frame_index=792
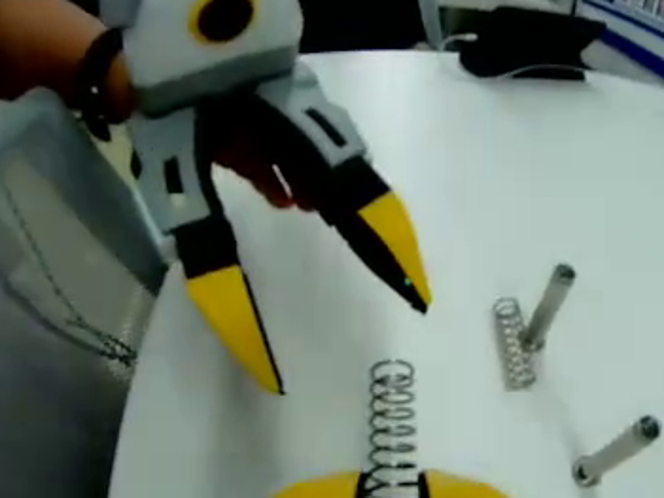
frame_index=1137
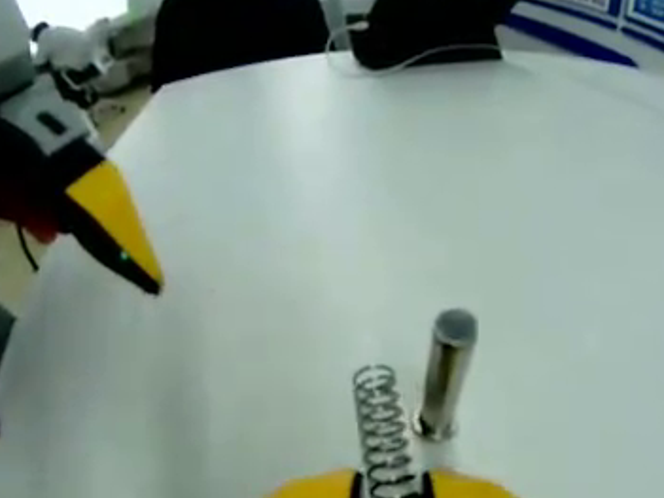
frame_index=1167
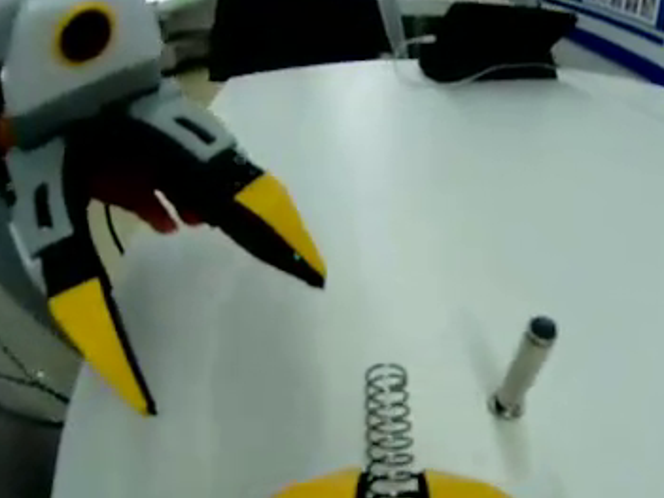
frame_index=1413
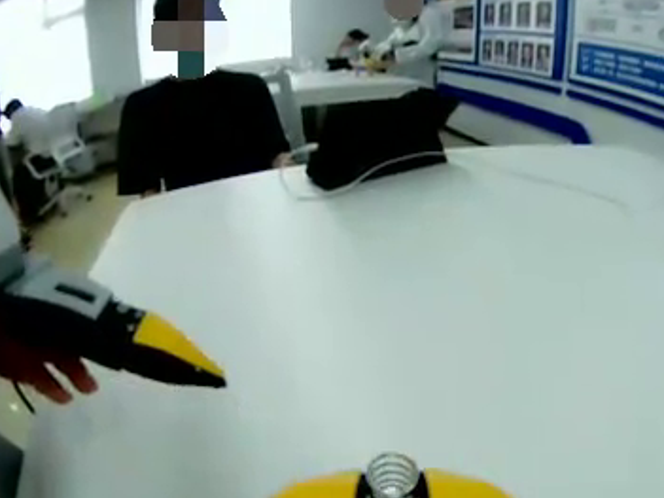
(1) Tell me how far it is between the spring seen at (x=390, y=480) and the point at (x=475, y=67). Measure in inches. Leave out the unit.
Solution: 156.1
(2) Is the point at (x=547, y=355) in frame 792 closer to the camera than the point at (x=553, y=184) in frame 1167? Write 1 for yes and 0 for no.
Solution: 1
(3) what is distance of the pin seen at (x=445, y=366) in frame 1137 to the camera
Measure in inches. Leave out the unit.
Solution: 3.7
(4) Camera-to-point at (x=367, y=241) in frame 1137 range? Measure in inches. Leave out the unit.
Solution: 8.3
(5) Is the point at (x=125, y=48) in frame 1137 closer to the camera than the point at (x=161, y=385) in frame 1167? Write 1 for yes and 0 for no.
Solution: 0
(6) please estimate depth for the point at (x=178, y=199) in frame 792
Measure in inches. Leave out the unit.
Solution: 5.7
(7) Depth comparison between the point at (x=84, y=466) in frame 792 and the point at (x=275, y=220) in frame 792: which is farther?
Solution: point at (x=275, y=220) in frame 792
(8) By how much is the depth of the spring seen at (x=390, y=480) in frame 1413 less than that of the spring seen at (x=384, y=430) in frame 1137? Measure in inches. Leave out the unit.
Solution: 0.9
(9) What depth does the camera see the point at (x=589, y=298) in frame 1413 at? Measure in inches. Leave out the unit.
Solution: 11.3
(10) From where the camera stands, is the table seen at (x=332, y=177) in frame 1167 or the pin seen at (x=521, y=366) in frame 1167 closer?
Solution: pin
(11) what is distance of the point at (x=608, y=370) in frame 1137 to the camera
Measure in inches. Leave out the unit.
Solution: 5.2
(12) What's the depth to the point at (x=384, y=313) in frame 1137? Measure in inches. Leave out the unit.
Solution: 6.8
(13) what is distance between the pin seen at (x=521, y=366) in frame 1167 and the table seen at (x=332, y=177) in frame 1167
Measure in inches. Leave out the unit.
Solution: 8.9
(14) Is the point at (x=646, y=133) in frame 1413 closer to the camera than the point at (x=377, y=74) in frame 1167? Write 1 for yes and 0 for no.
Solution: 0
